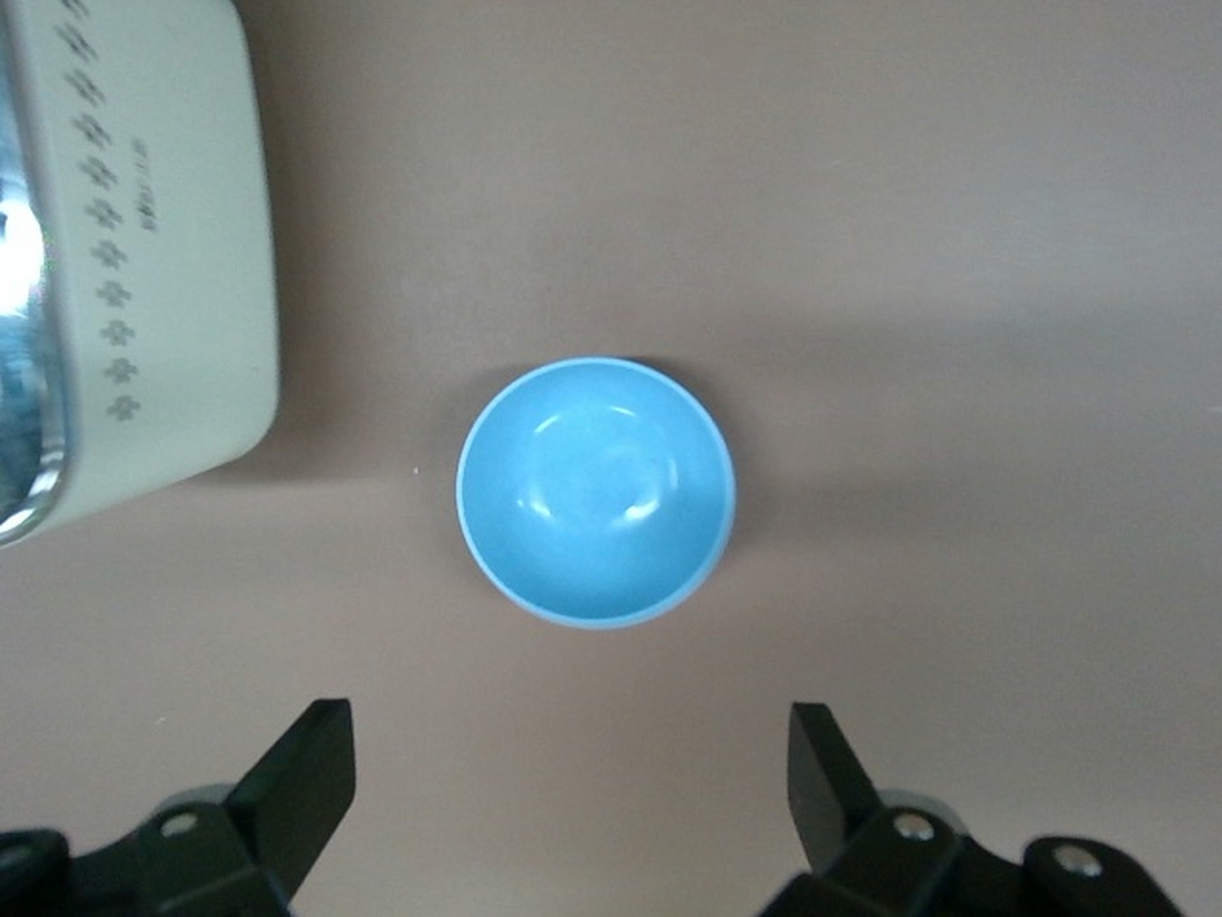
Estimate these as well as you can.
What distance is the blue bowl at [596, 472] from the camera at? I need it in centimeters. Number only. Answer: 38.6
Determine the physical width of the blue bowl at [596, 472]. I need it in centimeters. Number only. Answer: 13.7
